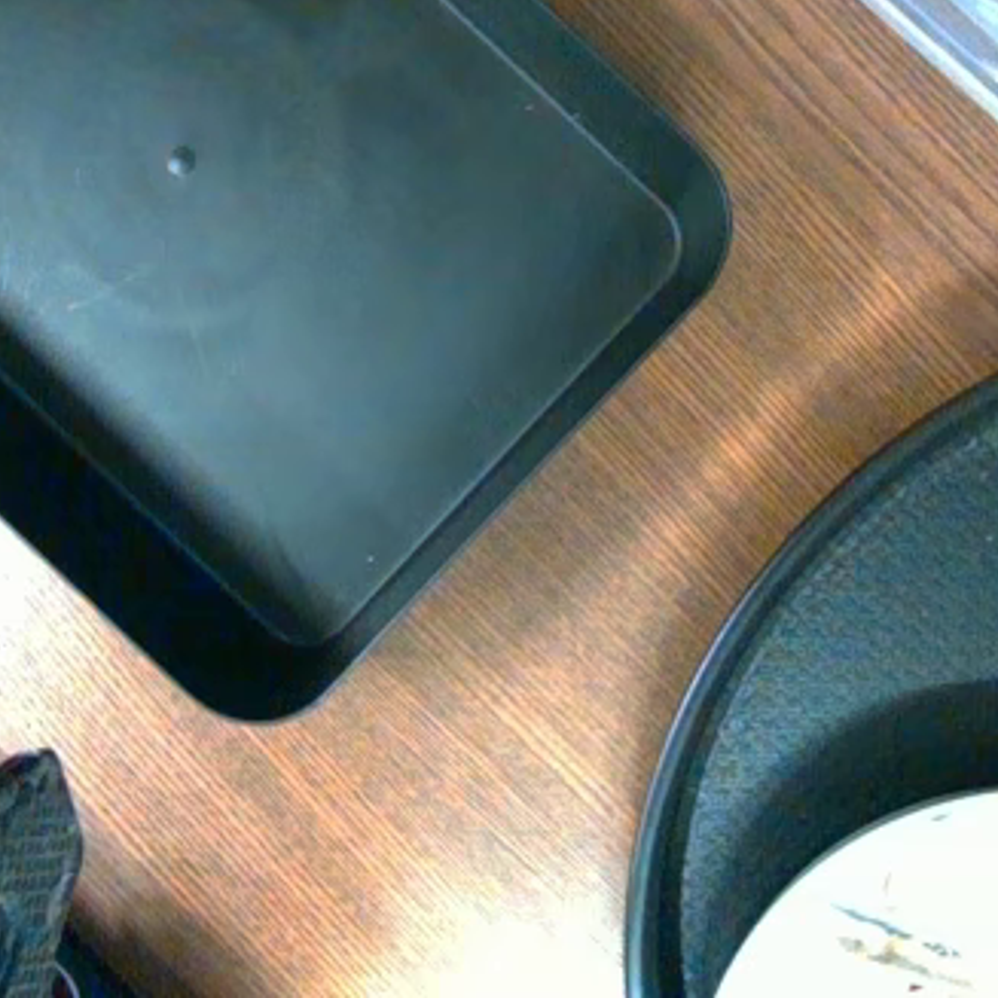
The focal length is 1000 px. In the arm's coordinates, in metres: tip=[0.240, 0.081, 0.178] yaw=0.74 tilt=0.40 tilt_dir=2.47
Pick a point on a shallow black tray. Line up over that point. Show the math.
Shallow black tray: at (294, 221)
Where the gripper would land: (603, 525)
Error right in the picture ≈ -0.088 m
Error up in the picture ≈ 0.086 m
Picture right, in the arm's axes = (cos(yaw), sin(yaw)) = (cos(0.74), sin(0.74)) = (0.738, 0.674)
Picture up, in the arm's axes = (-sin(yaw), cos(yaw)) = (-0.674, 0.738)
Move = error right × picture right + error up × picture up = -0.088 × (0.738, 0.674) + 0.086 × (-0.674, 0.738) = (-0.123, 0.004) m
New position = tip + move = (0.240, 0.081) + (-0.123, 0.004) = (0.117, 0.085) m
Length of the move = √((-0.123)² + 0.004²) = 0.123 m
Lined up before the move (within 0.02 m)? 0.123 ≥ 0.02, so no
